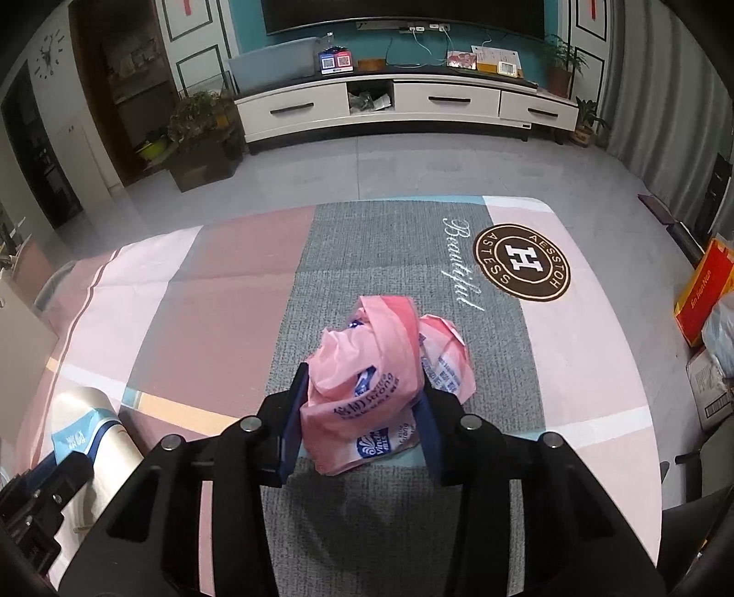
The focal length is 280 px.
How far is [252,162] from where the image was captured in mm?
1311

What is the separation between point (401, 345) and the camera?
0.098 m

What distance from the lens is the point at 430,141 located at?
124.1cm

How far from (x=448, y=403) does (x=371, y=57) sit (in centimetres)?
167.9

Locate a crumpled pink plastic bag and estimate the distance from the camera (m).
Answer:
(380,385), 0.090 m

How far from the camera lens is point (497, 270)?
17.8 centimetres

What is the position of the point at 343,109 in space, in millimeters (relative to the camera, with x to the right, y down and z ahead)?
(-105, -966, 1205)

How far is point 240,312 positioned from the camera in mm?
173

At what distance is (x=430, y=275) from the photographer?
6.99 inches

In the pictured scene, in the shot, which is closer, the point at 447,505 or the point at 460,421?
the point at 460,421

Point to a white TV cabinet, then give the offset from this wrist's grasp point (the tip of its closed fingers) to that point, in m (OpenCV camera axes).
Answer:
(404, 106), offset (0.204, -1.027, 1.068)

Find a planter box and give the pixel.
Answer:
(201,152)

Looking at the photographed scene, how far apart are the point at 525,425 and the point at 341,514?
0.100 m

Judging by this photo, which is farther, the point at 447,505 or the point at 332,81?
the point at 332,81

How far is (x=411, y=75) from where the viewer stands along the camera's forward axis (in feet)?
3.466

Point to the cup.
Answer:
(87, 436)

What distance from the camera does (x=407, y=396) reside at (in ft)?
0.311

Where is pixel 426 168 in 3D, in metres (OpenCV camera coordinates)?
(0.264, -0.553, 1.086)

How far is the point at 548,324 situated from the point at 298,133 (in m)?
1.562

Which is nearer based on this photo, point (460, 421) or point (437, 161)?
point (460, 421)

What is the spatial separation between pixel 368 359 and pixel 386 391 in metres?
0.012
